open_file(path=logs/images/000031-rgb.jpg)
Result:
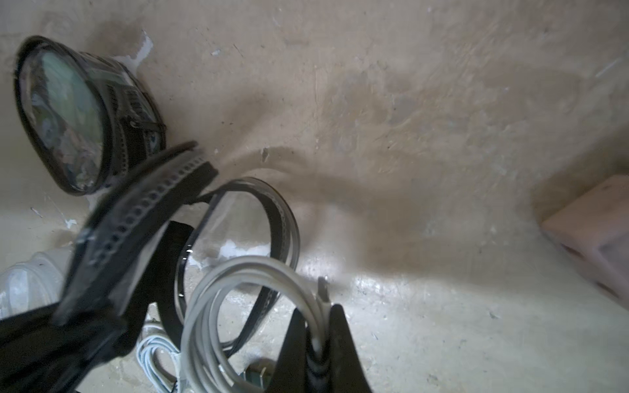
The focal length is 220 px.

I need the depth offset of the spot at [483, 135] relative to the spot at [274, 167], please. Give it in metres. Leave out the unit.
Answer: -0.035
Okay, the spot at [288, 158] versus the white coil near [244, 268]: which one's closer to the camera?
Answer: white coil near [244, 268]
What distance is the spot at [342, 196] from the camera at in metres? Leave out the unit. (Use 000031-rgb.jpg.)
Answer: 0.132
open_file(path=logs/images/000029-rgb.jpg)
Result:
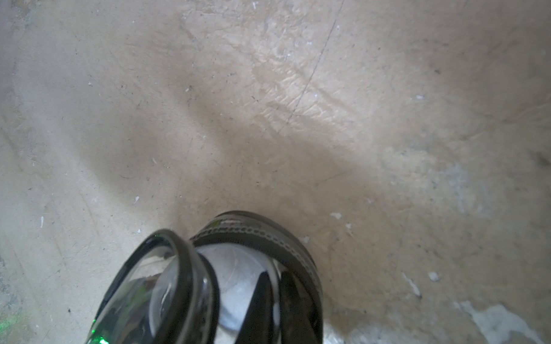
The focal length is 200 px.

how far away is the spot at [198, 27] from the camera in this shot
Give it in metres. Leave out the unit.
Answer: 0.128
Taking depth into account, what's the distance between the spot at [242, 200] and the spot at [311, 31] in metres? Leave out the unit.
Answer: 0.094
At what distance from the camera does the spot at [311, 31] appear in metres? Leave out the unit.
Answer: 0.108
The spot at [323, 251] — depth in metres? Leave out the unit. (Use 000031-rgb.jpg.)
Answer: 0.140
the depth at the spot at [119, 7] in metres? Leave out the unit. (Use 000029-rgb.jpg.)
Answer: 0.148
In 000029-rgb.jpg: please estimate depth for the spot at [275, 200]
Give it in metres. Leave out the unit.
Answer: 0.111
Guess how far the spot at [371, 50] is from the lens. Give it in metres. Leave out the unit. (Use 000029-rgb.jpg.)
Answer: 0.100
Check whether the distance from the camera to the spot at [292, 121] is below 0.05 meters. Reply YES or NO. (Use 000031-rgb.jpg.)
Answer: NO
